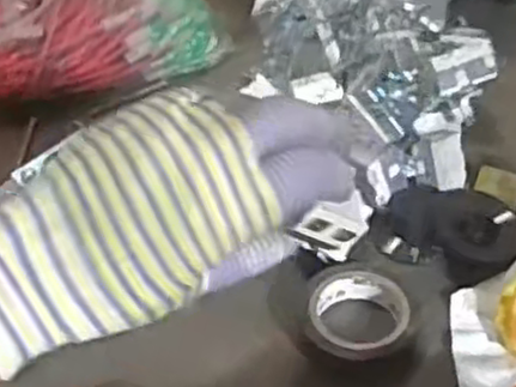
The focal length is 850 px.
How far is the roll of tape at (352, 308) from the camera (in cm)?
44.1
